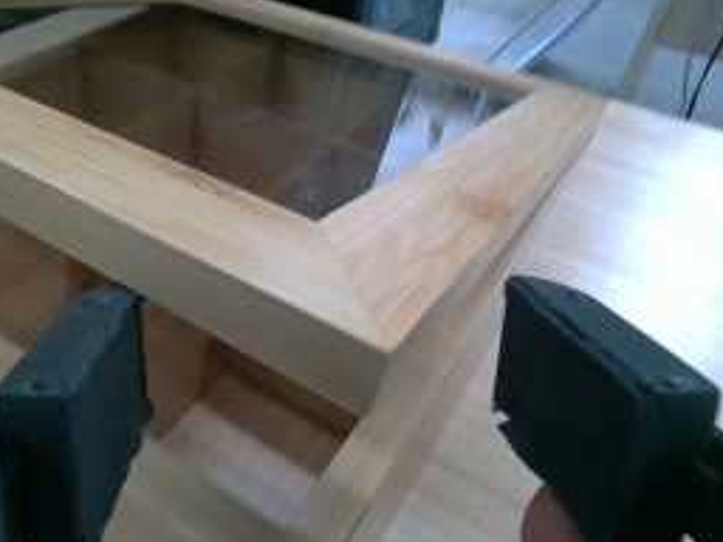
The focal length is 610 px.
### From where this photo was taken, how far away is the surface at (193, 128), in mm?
About 260 mm.

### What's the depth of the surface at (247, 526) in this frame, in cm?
About 12.3 cm.

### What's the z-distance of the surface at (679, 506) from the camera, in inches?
About 2.8 in.

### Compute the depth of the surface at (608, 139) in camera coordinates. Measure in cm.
About 42.6 cm.

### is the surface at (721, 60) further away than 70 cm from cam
Yes.

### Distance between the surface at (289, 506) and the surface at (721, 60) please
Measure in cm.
About 164.7 cm.

